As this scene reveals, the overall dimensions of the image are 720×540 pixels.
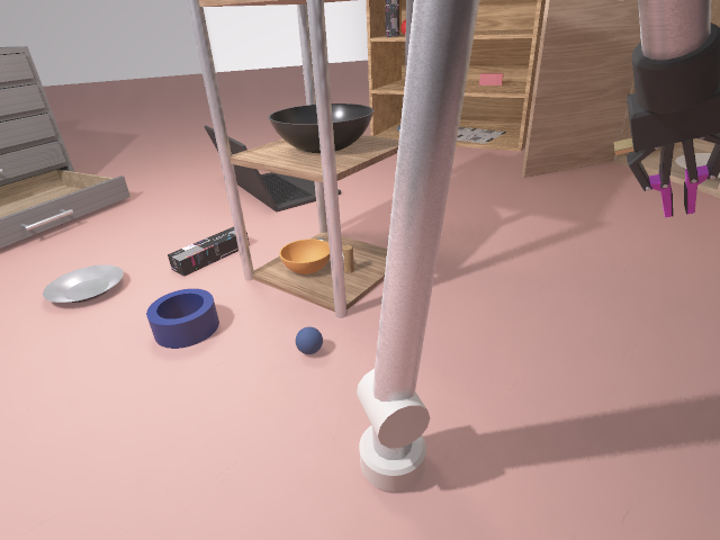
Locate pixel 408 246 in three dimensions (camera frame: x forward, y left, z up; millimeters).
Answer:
(366, -40, 19)

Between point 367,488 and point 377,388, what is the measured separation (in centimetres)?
13.3

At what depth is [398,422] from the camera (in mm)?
442

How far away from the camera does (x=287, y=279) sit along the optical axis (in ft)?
2.883

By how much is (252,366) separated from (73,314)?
401 millimetres

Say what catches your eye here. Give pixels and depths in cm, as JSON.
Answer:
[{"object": "laptop", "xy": [278, 185], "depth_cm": 137.2}, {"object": "box", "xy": [204, 252], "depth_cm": 95.0}, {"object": "bowl", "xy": [309, 132], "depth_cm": 71.7}]

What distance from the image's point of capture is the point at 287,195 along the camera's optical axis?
1293 millimetres

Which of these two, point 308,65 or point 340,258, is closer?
point 340,258

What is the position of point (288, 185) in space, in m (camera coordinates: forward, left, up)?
(1.368, 0.220, 0.261)

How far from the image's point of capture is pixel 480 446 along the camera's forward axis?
537 millimetres

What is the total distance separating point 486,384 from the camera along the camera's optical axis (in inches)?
24.61

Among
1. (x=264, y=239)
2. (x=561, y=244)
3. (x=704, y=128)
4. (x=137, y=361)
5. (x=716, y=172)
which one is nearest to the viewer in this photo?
(x=704, y=128)

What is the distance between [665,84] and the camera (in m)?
0.359

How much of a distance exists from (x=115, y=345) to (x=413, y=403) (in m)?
0.548

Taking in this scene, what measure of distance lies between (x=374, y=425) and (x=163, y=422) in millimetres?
314

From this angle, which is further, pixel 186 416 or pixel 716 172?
pixel 186 416

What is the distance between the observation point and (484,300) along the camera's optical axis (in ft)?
2.632

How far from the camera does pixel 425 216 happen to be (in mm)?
352
